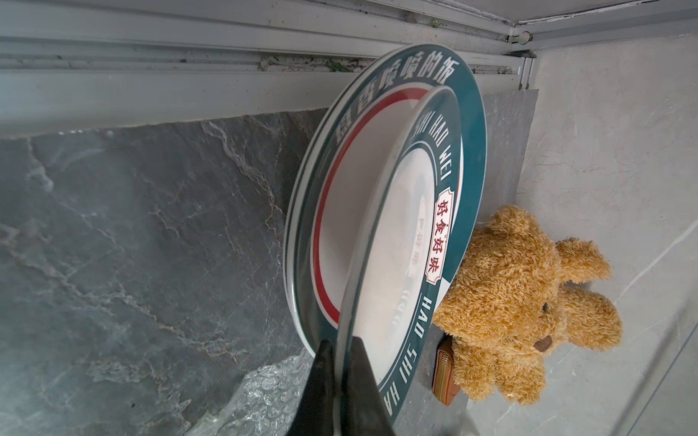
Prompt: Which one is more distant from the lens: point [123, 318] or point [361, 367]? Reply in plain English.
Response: Out of point [123, 318] and point [361, 367], the one further from the camera is point [123, 318].

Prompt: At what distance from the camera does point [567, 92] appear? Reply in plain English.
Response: The estimated depth of point [567, 92] from the camera is 378 mm.

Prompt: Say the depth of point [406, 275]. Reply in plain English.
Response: Looking through the camera, point [406, 275] is about 195 mm away.

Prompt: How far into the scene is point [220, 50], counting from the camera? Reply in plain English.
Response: Point [220, 50] has a depth from the camera of 105 mm.

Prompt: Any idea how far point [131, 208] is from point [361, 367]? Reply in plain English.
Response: The actual distance between point [131, 208] and point [361, 367] is close to 96 mm.

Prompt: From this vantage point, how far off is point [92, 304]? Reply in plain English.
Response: Point [92, 304] is at a depth of 90 mm.

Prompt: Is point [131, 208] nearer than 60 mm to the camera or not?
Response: no

